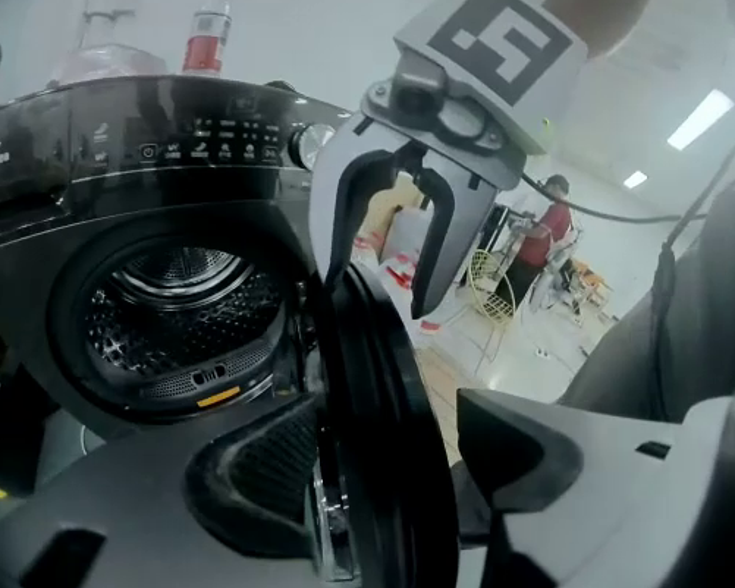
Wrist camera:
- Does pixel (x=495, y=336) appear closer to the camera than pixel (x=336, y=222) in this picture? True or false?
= false
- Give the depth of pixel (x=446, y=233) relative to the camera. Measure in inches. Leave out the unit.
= 4.5
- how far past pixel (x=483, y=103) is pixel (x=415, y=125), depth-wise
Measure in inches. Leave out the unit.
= 1.1
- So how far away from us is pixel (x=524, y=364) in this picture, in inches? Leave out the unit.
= 64.6
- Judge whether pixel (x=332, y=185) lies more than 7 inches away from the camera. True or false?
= false
